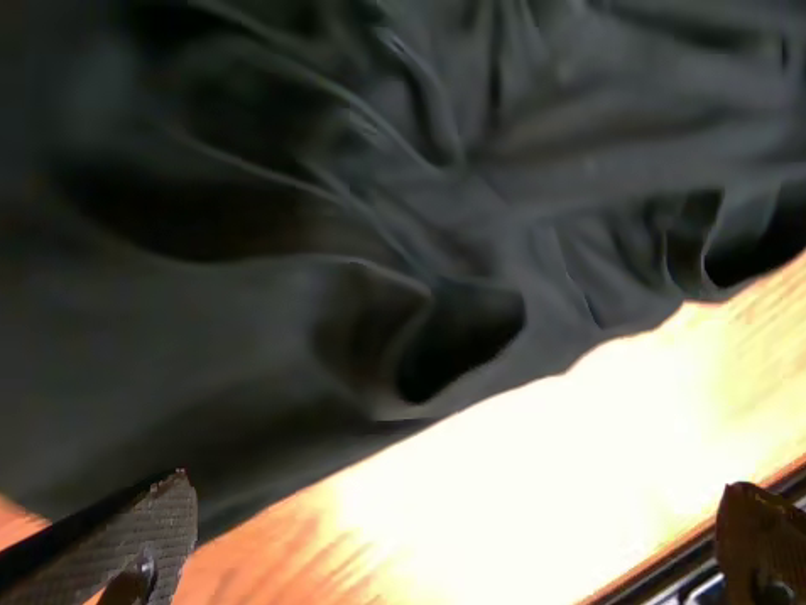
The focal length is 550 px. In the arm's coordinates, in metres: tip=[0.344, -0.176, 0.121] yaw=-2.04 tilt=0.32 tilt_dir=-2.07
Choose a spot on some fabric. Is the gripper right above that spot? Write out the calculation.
Fabric: at (298, 217)
Where the gripper would land: (357, 264)
Gap right in the image ≈ -0.017 m
Gap up in the image ≈ 0.018 m
Image right, in the arm's axes = (cos(yaw), sin(yaw)) = (cos(-2.04), sin(-2.04)) = (-0.452, -0.892)
Image up, in the arm's axes = (-sin(yaw), cos(yaw)) = (0.892, -0.452)
Move = gap right × image right + gap up × image up = -0.017 × (-0.452, -0.892) + 0.018 × (0.892, -0.452) = (0.024, 0.007) m
New position = tip + move = (0.344, -0.176) + (0.024, 0.007) = (0.368, -0.169) m
Distance to move = √(0.024² + 0.007²) = 0.025 m
Lined up (within 0.02 m)? 0.025 ≥ 0.02, so no
